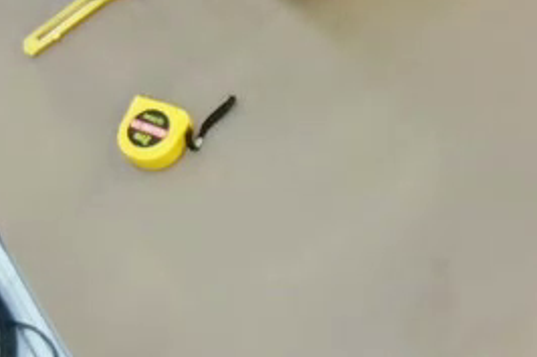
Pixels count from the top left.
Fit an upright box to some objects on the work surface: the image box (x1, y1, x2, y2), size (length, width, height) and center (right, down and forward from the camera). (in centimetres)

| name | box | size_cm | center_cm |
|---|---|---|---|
| yellow tape measure | [117, 95, 236, 171] | [9.5, 6.6, 2.4] | [-8.0, -3.7, 62.7] |

